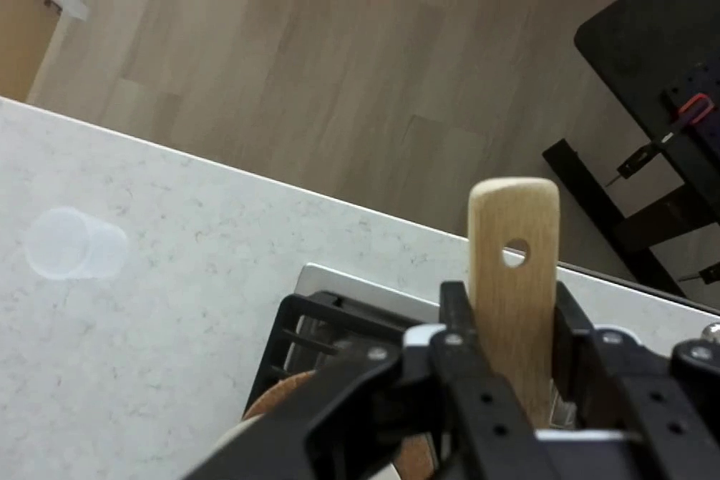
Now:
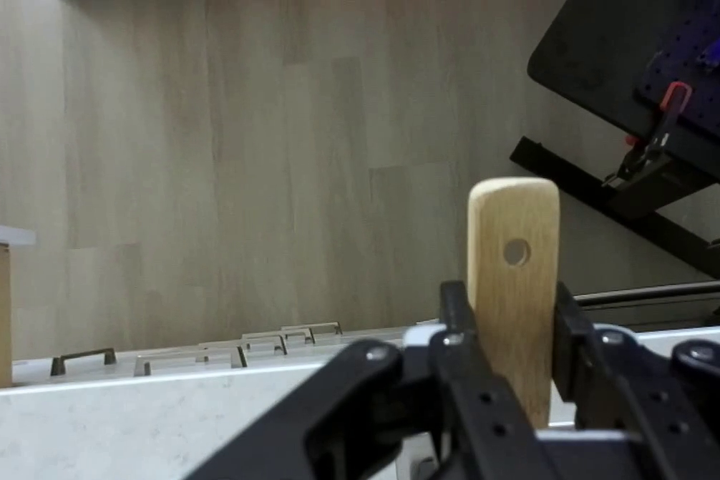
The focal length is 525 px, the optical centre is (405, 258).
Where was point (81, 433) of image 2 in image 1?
[50, 157]
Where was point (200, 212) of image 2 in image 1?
[245, 92]
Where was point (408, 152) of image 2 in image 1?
[454, 113]
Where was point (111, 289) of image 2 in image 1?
[140, 127]
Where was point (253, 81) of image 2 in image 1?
out of view
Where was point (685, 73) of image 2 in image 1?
[714, 91]
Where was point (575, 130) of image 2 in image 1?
[615, 155]
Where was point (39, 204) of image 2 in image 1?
[109, 27]
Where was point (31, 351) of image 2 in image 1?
hidden
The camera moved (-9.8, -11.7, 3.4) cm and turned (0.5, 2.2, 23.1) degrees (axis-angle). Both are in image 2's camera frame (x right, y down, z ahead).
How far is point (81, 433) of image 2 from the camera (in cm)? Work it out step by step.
Match in image 1: (50, 157)
Lens distortion: small
Corrected for the turn = (50, 157) rotated by (-0.5, -2.2, -23.1) degrees = (10, 314)
Disparity in y = 314 - 433 = -119 px
Pixels from centre = 314 - 258 = 56 px
Depth = (focal length * move down - pixels from centre * move ahead) / disparity = (525 * (-11.7) - 56 * 3.4) / (-119) = (-6142.5 - 190.4) / (-119) = -6332.9 / (-119) = 53.2 cm
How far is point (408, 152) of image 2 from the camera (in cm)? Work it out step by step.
Match in image 1: (454, 113)
Lens distortion: small
Corrected for the turn = (454, 113) rotated by (-0.5, -2.2, -23.1) degrees = (375, 114)
Disparity in y = 114 - 152 = -38 px
Pixels from centre = 114 - 258 = -144 px
Depth = (focal length * move down - pixels from centre * move ahead) / disparity = (525 * (-11.7) - (-144) * 3.4) / (-38) = (-6142.5 - (-489.6)) / (-38) = -5652.9 / (-38) = 148.8 cm
